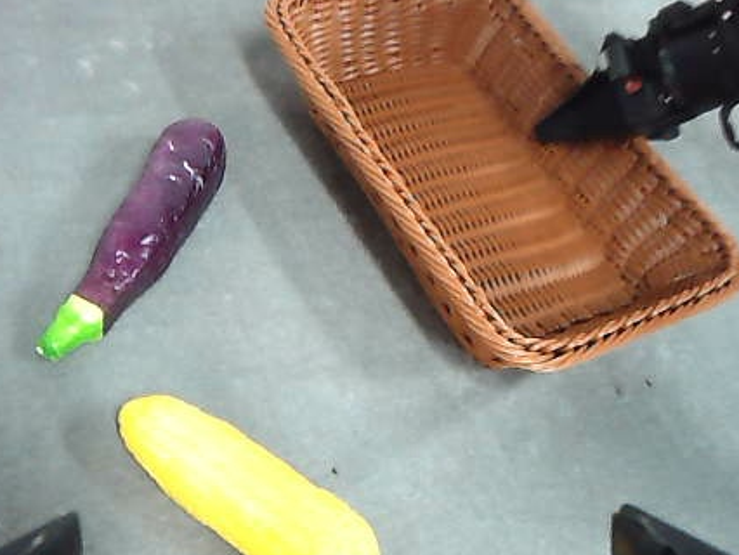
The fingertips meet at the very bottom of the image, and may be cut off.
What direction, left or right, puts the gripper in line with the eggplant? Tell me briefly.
From what I can see, left.
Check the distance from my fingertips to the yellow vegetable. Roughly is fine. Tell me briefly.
Around 20 cm to the yellow vegetable.
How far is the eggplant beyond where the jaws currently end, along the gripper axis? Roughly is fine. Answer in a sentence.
That'd be 28 cm.
